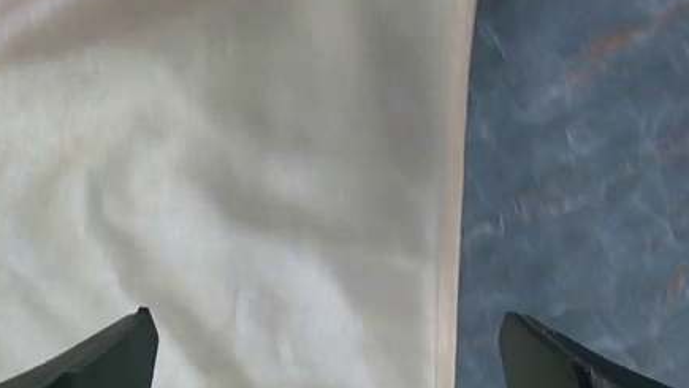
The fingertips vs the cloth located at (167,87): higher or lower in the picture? Lower.
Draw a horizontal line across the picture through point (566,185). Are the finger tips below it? Yes.
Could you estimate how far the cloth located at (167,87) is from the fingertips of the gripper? 8.9 cm.
